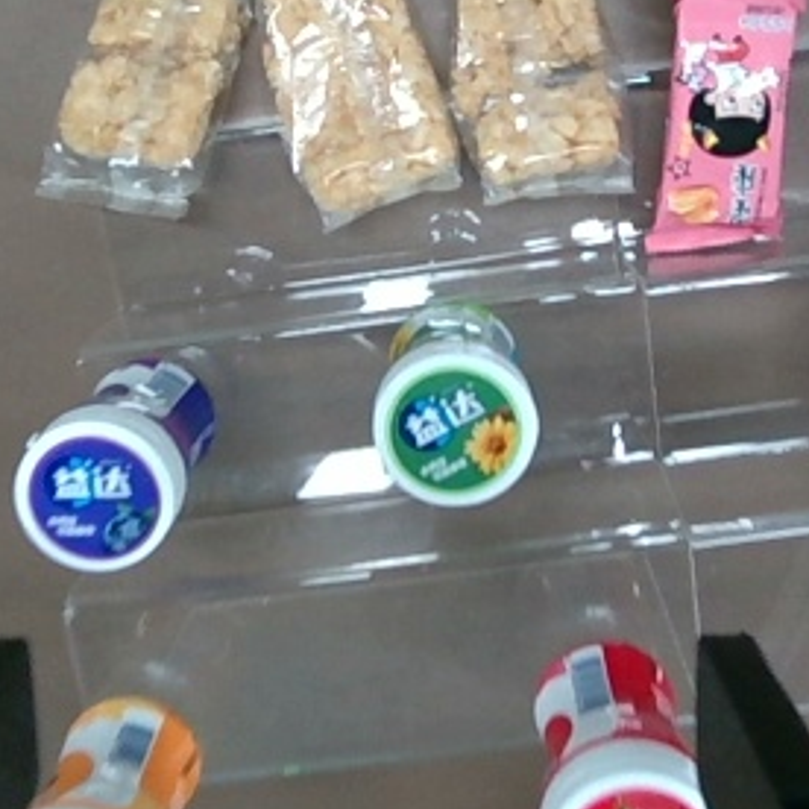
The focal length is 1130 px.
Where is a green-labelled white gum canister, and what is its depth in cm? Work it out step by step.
Pixel: (455, 411)
Opposite edges: (376, 404), (534, 404)
Size in pixels = 534 - 376 = 158 px
True size ≈ 5.3 cm
Depth = focal length · true size / size in pixels = 1130 · 5.3 / 158 = 37.9 cm
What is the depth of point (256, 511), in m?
0.558
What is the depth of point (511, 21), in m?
0.487
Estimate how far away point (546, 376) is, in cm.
54.3
